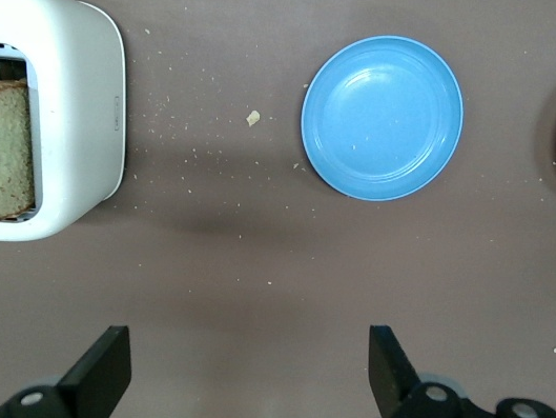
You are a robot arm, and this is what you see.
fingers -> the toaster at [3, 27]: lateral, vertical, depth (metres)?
0.20m to the left, 0.17m up and 0.17m forward to reach the toaster at [3, 27].
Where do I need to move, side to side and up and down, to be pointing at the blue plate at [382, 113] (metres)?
Go 0.14m to the right and 0.11m up.
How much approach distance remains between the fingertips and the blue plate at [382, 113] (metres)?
Approximately 0.35m.
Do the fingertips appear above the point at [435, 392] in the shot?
Yes.
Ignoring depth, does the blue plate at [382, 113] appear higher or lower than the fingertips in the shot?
In the shot, the blue plate at [382, 113] appears higher than the fingertips.
